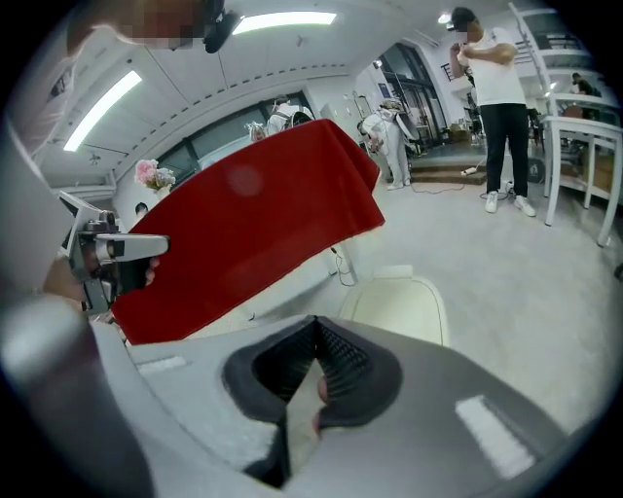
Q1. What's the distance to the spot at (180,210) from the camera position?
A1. Roughly 0.230 meters.

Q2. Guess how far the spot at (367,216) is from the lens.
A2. Close to 0.301 meters.

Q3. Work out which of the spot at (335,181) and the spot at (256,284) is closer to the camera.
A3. The closer one is the spot at (335,181).

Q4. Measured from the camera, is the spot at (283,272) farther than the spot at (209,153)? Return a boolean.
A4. false

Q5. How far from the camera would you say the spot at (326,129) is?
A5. Roughly 0.262 meters.

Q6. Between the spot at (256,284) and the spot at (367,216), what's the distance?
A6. Close to 0.293 meters.

